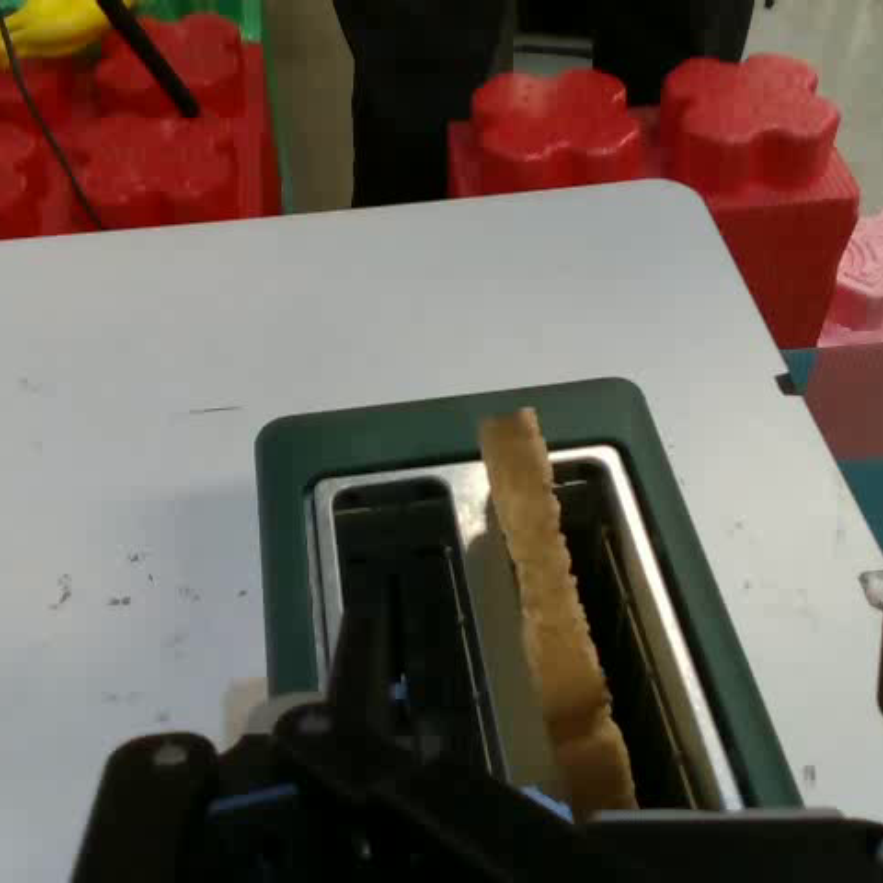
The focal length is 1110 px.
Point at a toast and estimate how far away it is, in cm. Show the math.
Position in the image: (545, 589)
Edges: (521, 623), (582, 607)
Apparent span = sqrt((582 - 521)^2 + (623 - 607)^2) = 63 px
Actual span ≈ 1.4 cm
Depth = focal length * actual span / apparent span = 1110 * 1.4 / 63 = 24.7 cm
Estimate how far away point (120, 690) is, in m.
0.47
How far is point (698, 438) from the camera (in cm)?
56.1
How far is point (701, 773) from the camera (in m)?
0.27
